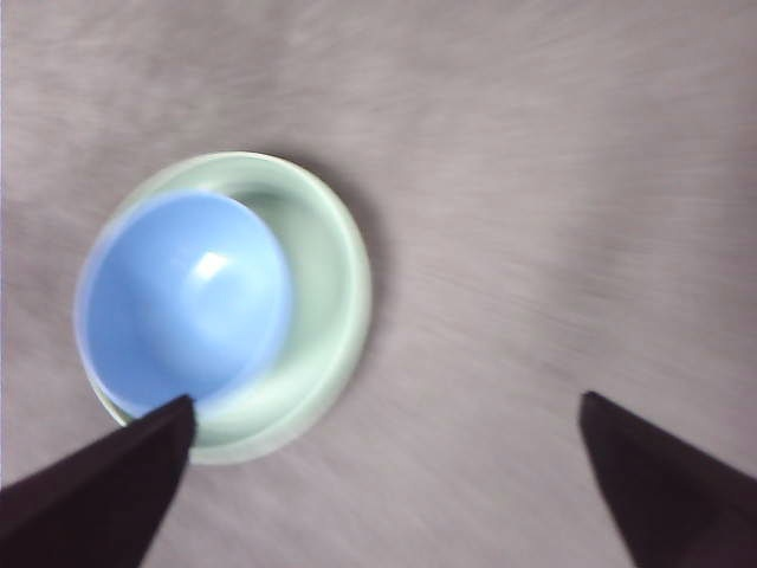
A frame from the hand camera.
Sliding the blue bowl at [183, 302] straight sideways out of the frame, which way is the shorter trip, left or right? left
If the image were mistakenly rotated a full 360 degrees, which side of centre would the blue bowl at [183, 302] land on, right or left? left
